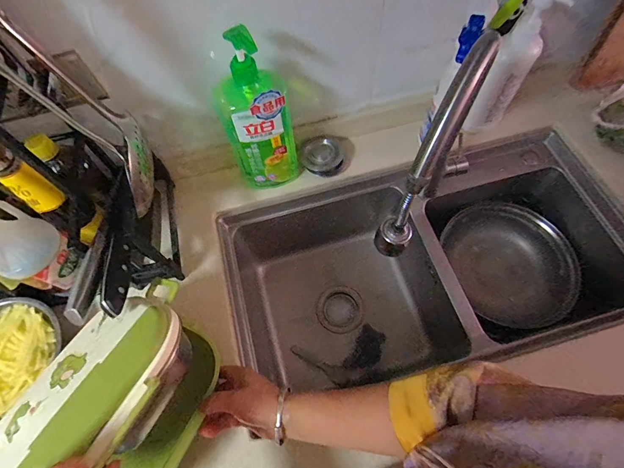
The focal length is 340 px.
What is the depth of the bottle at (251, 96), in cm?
54.1
